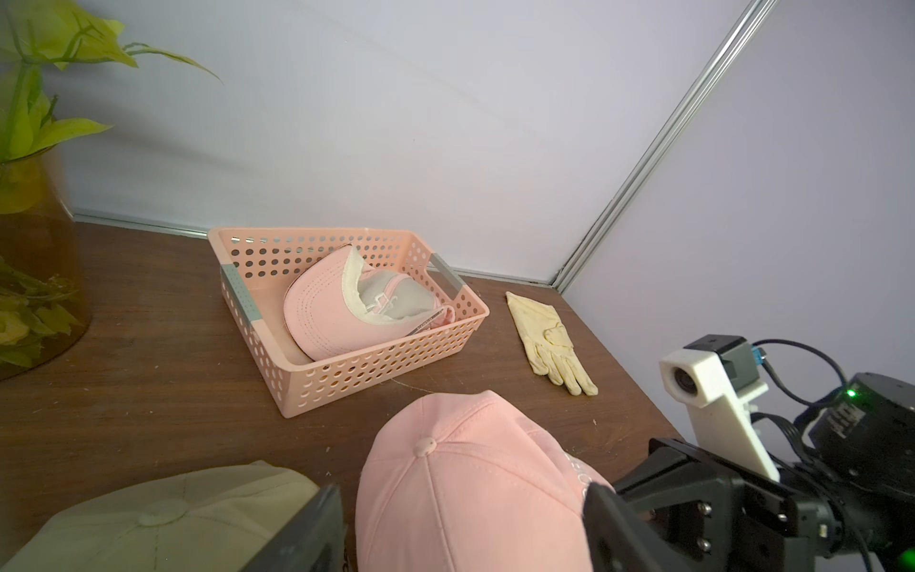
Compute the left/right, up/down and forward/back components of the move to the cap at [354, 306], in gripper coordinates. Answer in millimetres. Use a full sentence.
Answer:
In the end effector's own frame, reaching the cap at [354, 306] takes a move of 140mm left, 104mm down and 328mm forward.
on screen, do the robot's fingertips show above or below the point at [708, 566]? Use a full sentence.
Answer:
In the image, the robot's fingertips are above the point at [708, 566].
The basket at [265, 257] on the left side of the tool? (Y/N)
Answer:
Y
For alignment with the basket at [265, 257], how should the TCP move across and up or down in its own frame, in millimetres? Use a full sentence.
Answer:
The in-plane displacement from the gripper axis to the basket at [265, 257] amounts to 245mm left and 39mm down.
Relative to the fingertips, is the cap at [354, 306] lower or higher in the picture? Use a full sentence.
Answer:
The cap at [354, 306] is higher in the picture.
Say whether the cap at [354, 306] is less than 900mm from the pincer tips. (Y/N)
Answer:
Y
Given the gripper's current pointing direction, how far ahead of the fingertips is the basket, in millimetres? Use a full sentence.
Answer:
To be level with the basket, the gripper must still advance 331mm.
